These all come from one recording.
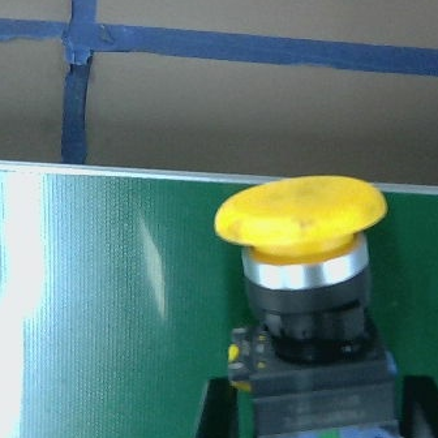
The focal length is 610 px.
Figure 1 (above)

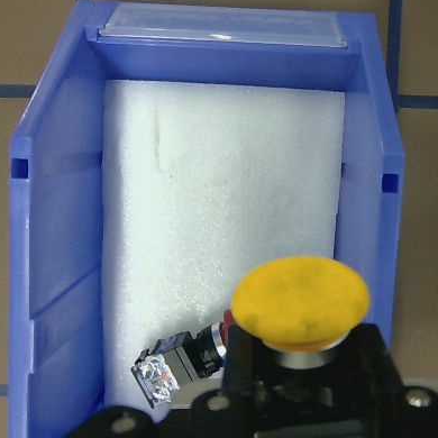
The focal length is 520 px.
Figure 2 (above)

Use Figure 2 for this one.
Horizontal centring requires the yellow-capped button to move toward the left.
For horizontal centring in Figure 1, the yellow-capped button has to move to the left.
